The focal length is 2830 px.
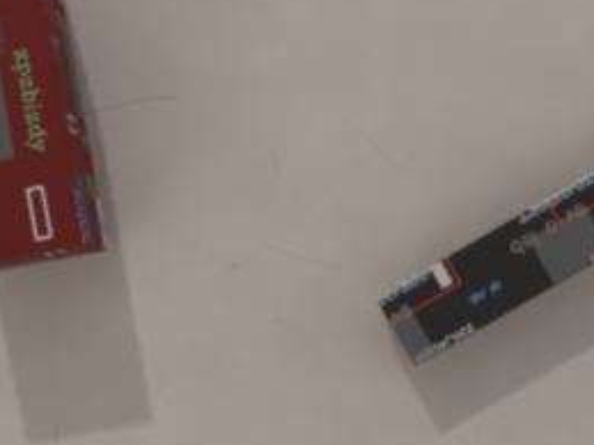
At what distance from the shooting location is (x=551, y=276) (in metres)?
1.54

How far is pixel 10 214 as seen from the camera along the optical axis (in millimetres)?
1503

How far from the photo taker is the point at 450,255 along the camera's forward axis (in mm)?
1541

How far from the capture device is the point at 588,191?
1.54 meters

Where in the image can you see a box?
[8,111]

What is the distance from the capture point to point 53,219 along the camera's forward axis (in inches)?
59.11

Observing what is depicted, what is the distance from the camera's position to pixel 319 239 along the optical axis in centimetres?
158.2

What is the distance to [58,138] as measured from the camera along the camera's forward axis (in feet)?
4.93
